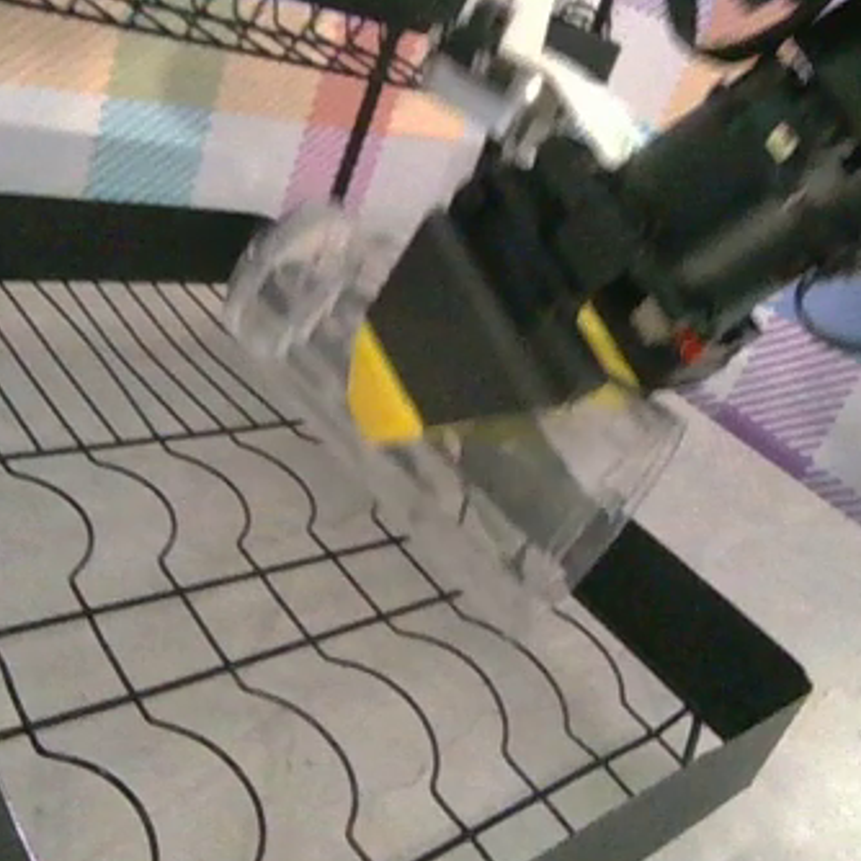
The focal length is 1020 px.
* **forward distance from the fingertips along the gripper's pointing direction to the tumbler located at column 594, row 485:** 168 millimeters
* **L/R of the tumbler located at column 594, row 485 w.r.t. gripper:** right
* **the rack located at column 158, row 586 forward separation from the gripper tips along the gripper's pointing direction:** 240 millimeters
* **the rack located at column 158, row 586 sideways distance from gripper:** left by 114 millimeters
